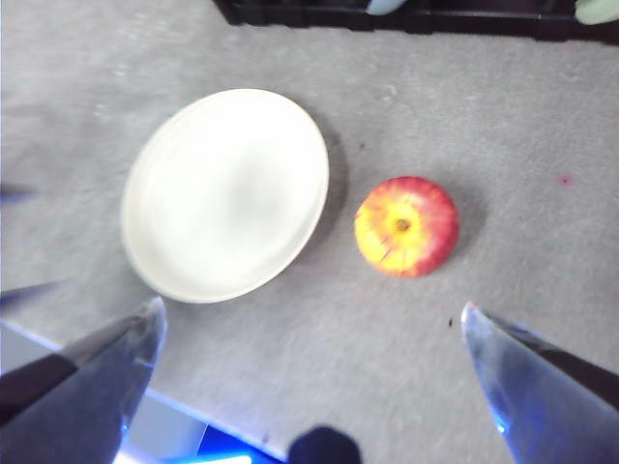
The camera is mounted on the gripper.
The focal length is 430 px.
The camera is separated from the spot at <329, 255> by 36.2 centimetres.
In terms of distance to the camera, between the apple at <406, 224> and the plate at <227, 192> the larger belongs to the plate.
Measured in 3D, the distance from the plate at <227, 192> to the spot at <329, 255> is 12.0 centimetres.
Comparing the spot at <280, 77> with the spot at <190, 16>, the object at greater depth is the spot at <190, 16>.
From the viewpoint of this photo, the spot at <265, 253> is 37.8 centimetres away.
